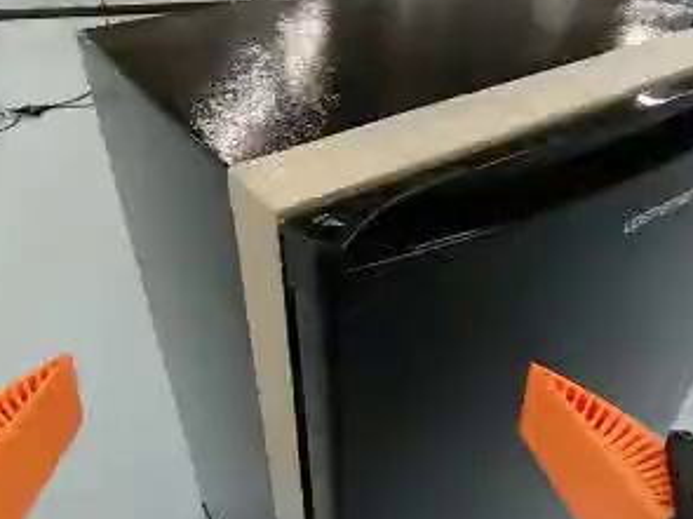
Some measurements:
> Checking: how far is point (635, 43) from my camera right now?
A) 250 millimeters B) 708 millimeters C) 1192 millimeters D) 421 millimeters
D) 421 millimeters
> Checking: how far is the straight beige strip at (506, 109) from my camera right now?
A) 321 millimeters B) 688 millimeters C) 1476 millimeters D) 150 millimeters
A) 321 millimeters
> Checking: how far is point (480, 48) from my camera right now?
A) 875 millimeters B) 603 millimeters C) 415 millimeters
C) 415 millimeters
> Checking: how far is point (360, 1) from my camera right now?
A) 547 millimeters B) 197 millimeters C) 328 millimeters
A) 547 millimeters
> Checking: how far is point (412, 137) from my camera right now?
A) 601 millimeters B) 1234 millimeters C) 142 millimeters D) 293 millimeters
D) 293 millimeters
